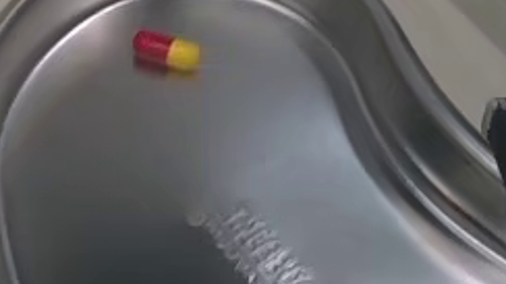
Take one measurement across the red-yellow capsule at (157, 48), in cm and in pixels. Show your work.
True span ≈ 1.8 cm
Opposite edges: (133, 43), (199, 59)
Span in the image = √((199 - 133)² + (59 - 43)²) = 68 px
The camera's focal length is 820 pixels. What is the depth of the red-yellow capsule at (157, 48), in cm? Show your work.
Distance from the camera = focal length · true span / span in the image = 820 · 1.8 / 68 = 21.7 cm
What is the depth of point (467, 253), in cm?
18.7
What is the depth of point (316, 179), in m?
0.200
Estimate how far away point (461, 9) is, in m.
0.230
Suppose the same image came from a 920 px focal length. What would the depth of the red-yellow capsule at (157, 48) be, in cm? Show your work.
Distance from the camera = focal length · true span / span in the image = 920 · 1.8 / 68 = 24.4 cm
